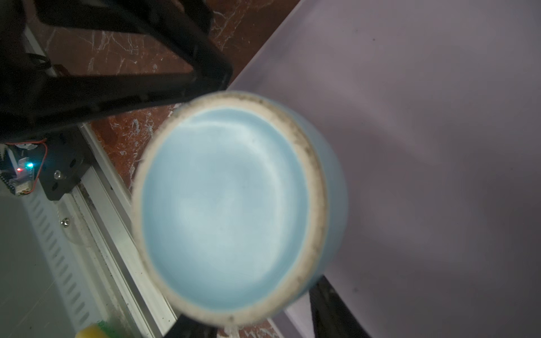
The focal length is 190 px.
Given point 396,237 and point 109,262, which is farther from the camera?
point 109,262

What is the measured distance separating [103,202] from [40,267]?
4.47 inches

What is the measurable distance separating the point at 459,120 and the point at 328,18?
0.117m

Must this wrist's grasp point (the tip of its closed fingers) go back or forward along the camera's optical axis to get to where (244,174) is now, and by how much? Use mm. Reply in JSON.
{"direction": "back", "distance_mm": 44}

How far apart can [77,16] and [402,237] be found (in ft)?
0.713

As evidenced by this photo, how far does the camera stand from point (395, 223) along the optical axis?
12.7cm

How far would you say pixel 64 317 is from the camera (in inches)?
7.94

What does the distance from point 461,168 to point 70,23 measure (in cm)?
23.3

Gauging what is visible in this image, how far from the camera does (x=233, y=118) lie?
5.2cm

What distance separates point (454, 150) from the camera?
4.82 inches

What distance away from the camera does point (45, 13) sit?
89mm

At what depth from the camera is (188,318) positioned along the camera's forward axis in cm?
6.5

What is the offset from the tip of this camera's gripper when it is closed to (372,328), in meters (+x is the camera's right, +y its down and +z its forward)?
(0.073, 0.047, 0.031)

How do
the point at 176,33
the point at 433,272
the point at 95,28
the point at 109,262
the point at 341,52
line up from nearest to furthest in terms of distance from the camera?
the point at 176,33
the point at 95,28
the point at 433,272
the point at 341,52
the point at 109,262

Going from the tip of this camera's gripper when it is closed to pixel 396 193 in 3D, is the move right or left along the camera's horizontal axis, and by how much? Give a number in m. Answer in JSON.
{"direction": "right", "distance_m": 0.091}

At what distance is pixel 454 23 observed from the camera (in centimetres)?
12.9

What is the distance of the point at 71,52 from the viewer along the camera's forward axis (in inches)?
9.86

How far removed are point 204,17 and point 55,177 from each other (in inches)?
9.40

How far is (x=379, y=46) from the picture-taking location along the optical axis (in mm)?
142

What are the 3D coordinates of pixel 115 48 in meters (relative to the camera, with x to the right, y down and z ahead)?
(-0.176, -0.136, 0.226)

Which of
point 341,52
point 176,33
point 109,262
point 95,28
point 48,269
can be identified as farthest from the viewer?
point 48,269

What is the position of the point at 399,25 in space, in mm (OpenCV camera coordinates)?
(100, -99, 139)

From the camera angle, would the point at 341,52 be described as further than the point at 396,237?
Yes

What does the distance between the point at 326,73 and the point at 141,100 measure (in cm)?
13.3

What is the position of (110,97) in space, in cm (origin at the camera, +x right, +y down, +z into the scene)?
(-5.2, -2.3, 6.5)

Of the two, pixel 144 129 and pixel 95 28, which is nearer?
pixel 95 28

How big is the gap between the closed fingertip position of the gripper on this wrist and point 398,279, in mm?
95
